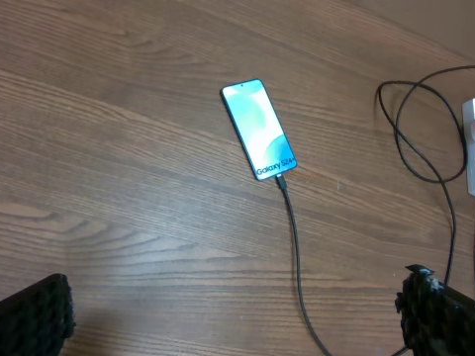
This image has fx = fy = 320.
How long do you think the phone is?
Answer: I'd guess 15.5 centimetres.
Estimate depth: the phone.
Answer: It's 50.6 centimetres away.
